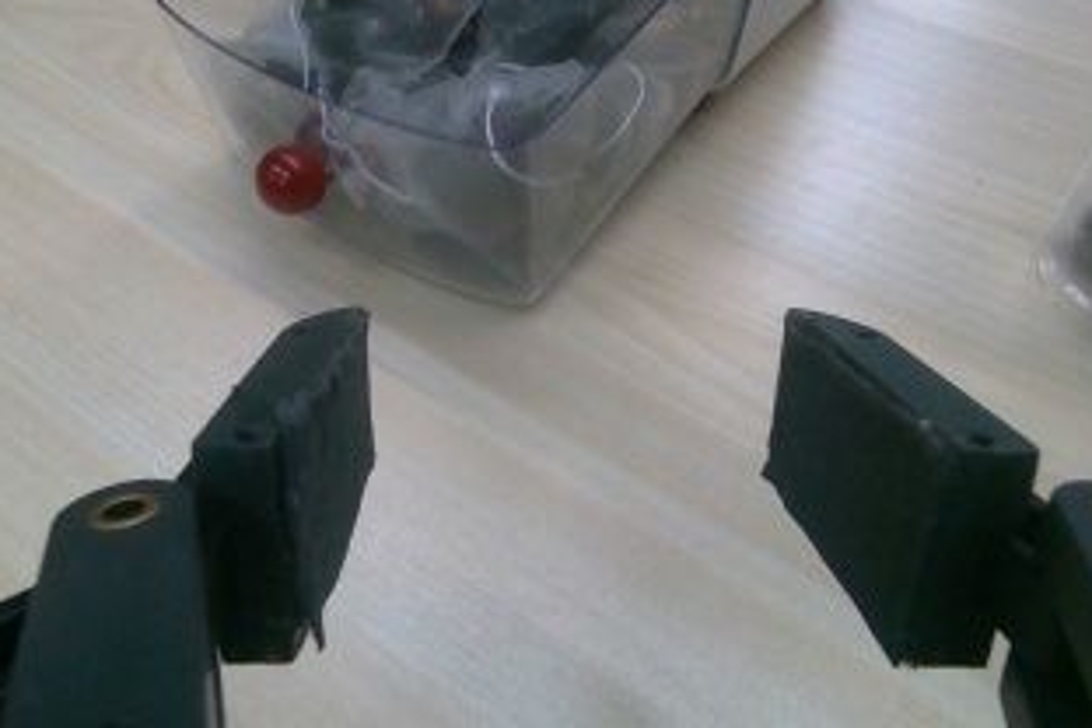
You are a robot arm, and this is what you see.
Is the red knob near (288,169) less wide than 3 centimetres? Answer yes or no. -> yes
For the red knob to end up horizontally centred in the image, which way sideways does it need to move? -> right
